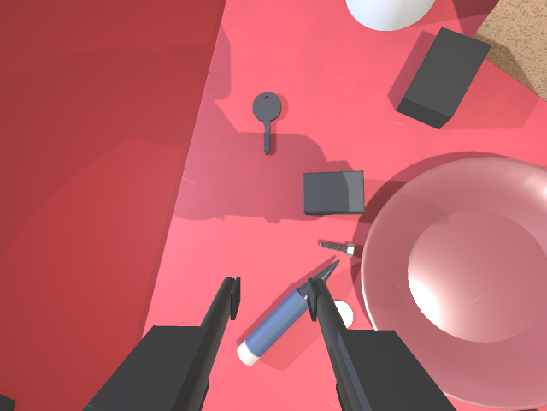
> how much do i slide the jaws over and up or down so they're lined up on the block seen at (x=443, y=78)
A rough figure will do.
Right: 126 mm / up: 129 mm.
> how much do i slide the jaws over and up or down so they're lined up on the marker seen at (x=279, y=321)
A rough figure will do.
Right: 4 mm / down: 61 mm.
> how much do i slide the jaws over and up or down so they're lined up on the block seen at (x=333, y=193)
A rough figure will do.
Right: 44 mm / up: 44 mm.
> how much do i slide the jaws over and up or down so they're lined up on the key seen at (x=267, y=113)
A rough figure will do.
Left: 7 mm / up: 114 mm.
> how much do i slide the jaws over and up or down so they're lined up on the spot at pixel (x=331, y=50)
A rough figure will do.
Right: 51 mm / up: 170 mm.
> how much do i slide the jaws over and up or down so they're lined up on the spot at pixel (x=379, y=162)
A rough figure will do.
Right: 89 mm / up: 68 mm.
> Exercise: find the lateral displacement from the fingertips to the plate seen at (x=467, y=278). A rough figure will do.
Right: 150 mm.
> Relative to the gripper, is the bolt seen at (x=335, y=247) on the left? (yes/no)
No.
